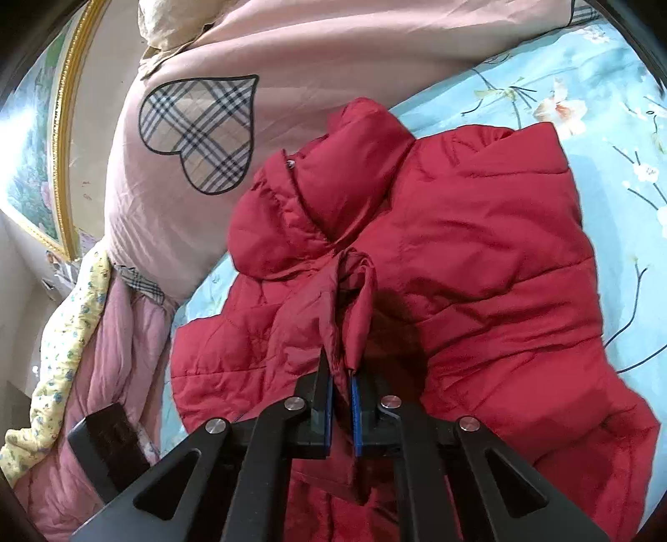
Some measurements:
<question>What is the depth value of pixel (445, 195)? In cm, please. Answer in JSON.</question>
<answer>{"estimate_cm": 11.1}</answer>
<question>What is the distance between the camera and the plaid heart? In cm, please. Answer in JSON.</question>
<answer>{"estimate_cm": 25.9}</answer>
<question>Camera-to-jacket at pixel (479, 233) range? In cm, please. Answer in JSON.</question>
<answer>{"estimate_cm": 10.1}</answer>
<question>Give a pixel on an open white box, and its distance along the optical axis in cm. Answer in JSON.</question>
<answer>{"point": null, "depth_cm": null}</answer>
